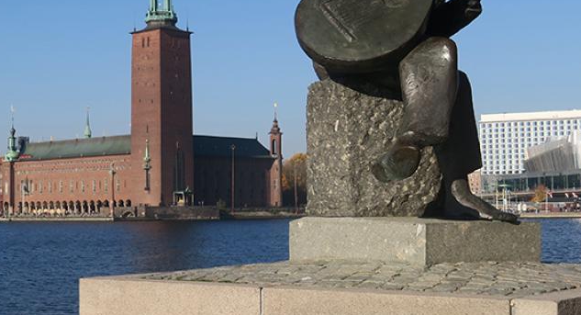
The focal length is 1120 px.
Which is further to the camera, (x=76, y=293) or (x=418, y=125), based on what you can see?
(x=76, y=293)

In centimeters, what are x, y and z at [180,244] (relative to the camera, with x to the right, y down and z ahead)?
(-613, 487, 6214)

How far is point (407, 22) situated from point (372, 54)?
24 cm

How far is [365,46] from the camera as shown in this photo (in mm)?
5621

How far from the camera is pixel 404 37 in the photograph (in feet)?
18.3

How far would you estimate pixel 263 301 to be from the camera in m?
4.75

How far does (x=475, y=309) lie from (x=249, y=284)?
1.10 metres

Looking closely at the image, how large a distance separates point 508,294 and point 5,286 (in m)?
31.7

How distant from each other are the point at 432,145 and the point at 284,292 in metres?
1.46

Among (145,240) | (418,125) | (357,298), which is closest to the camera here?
(357,298)

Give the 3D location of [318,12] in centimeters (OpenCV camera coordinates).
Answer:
(15, -75, 578)

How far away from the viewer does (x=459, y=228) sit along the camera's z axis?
5.79m

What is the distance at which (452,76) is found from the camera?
5.62m

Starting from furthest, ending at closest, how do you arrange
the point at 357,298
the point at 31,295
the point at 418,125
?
the point at 31,295
the point at 418,125
the point at 357,298

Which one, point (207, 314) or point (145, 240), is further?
point (145, 240)

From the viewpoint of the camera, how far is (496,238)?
237 inches

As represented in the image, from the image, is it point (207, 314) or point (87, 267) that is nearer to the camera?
point (207, 314)

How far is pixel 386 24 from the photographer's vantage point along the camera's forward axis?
566 cm

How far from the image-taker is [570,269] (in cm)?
589

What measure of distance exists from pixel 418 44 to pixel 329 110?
0.77 metres

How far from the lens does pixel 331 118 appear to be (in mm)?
6233

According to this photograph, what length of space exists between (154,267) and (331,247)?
36.7m

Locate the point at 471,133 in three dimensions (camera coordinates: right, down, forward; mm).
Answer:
(1006, -135, 6361)
